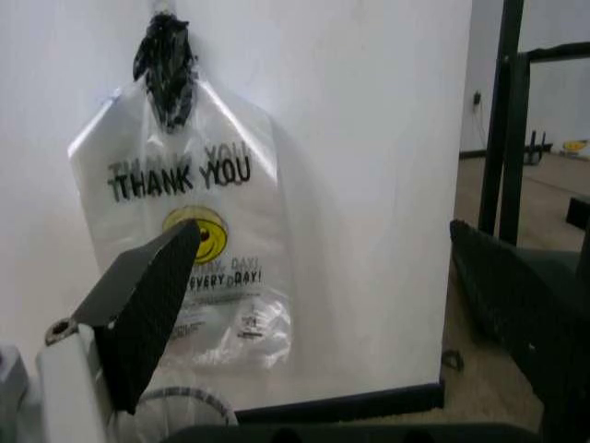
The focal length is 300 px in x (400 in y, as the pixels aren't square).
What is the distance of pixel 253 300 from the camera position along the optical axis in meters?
0.514

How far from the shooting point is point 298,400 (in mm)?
656

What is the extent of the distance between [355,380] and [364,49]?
503mm

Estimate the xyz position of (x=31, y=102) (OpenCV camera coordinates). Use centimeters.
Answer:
(-42.3, -14.7, 47.7)

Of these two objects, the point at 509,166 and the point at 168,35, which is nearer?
the point at 168,35

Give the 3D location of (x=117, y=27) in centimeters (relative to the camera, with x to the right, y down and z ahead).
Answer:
(-27.4, -23.1, 46.1)

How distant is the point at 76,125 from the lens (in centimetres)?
49.0

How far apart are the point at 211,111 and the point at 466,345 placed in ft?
2.695

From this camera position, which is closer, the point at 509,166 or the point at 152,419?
the point at 152,419

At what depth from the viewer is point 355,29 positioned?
490 mm

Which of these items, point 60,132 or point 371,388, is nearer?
point 60,132

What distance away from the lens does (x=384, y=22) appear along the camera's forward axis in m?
0.492

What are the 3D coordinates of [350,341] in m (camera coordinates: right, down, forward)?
(0.122, 0.185, 0.630)

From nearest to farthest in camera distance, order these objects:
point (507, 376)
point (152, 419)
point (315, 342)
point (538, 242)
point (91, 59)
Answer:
point (152, 419)
point (91, 59)
point (315, 342)
point (507, 376)
point (538, 242)

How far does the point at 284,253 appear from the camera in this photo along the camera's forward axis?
0.484m

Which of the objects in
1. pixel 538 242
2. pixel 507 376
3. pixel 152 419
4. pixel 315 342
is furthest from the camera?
pixel 538 242

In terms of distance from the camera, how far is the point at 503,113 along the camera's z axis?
0.886 metres

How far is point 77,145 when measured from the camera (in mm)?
442

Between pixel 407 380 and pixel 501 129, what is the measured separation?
648 millimetres

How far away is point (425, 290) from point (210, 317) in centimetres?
43.0

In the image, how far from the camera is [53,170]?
0.503m

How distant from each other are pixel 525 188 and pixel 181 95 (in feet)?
7.559

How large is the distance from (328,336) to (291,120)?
0.336 metres
